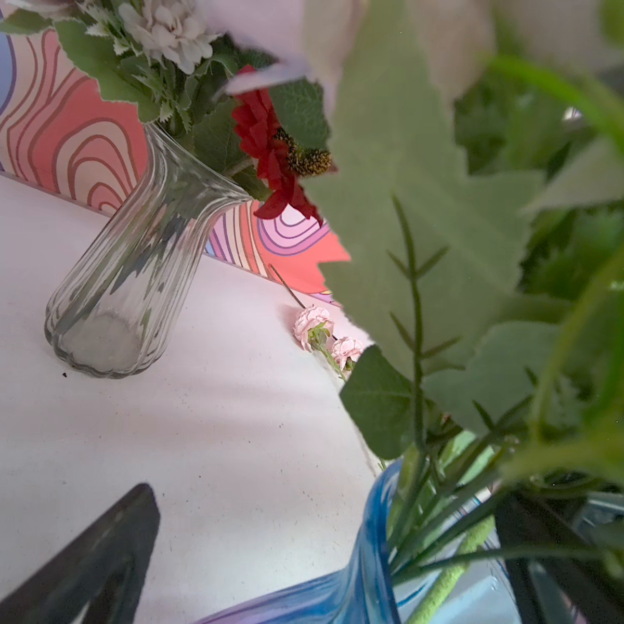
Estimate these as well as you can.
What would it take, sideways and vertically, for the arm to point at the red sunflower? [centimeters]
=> left: 3.1; up: 8.5
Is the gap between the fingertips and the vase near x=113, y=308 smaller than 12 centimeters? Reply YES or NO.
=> NO
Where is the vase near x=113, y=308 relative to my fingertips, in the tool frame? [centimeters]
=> left: 17.6; down: 4.4; forward: 19.6
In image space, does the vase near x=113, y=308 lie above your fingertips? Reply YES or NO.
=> YES
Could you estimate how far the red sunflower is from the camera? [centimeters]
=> 16.5
